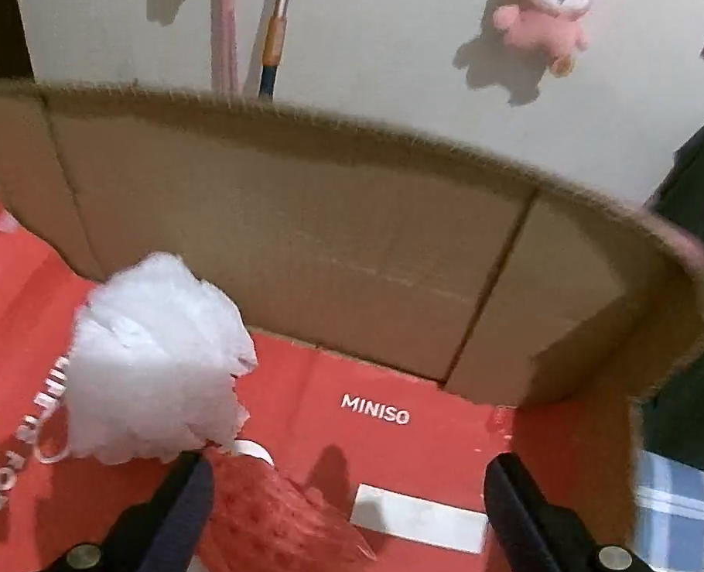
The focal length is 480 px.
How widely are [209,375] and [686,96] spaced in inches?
41.28

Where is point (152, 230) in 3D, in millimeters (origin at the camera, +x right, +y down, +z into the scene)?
(-98, -29, 222)

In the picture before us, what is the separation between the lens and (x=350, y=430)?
0.229m

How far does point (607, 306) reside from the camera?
0.573ft

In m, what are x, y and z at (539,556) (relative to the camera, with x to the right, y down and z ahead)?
(0.035, 0.048, 0.072)

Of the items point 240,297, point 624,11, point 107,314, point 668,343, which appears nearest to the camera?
point 668,343

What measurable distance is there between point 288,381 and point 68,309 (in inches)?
5.74

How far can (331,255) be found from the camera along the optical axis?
0.665ft

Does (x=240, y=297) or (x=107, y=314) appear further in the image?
(x=240, y=297)

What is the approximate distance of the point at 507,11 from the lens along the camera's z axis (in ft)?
2.399

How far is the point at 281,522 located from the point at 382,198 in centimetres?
12.2

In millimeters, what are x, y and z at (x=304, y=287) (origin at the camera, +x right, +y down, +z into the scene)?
(-22, 1, 223)

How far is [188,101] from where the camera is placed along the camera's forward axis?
164mm

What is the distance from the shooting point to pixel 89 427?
0.171 meters

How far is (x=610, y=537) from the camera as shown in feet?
0.463

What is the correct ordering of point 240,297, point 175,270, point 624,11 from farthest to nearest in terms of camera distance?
point 624,11, point 240,297, point 175,270

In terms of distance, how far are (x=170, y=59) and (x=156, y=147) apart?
3.697ft

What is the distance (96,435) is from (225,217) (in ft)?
0.357

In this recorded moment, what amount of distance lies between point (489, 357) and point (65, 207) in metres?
0.234

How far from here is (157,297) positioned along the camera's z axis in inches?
7.24

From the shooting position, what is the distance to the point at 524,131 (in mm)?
977

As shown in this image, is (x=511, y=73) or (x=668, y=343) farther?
(x=511, y=73)

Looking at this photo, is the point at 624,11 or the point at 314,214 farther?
the point at 624,11
